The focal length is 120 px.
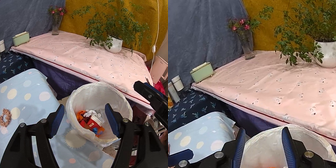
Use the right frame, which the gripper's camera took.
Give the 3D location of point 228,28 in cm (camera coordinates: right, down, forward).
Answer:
(-24.5, -56.7, 113.9)

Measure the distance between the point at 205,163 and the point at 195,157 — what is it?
367mm

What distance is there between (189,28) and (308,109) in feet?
3.680

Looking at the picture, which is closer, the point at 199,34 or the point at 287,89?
the point at 287,89

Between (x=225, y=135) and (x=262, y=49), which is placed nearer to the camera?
(x=225, y=135)

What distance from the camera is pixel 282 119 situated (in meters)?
0.341

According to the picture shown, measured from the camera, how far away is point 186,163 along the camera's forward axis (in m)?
0.063

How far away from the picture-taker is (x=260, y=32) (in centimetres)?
109.9

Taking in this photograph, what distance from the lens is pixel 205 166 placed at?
61 millimetres

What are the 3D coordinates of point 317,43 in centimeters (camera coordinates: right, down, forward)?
(30.6, -20.6, 50.6)

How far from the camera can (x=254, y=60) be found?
3.377 feet

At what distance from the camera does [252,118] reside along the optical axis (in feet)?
2.621

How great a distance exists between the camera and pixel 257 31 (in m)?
1.111

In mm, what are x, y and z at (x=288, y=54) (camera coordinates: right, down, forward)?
(169, -145, 551)

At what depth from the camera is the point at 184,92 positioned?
3.426 feet

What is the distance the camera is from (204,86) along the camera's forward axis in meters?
0.812

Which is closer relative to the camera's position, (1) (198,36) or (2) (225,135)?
(2) (225,135)

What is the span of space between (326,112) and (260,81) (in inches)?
14.41

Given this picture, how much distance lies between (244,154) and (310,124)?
7.67 inches

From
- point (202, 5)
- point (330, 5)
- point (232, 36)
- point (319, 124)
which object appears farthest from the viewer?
point (232, 36)

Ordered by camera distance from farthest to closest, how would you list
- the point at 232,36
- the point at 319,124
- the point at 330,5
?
the point at 232,36 → the point at 330,5 → the point at 319,124

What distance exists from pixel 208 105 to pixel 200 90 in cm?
12.8

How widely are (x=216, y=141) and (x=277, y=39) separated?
3.094 feet
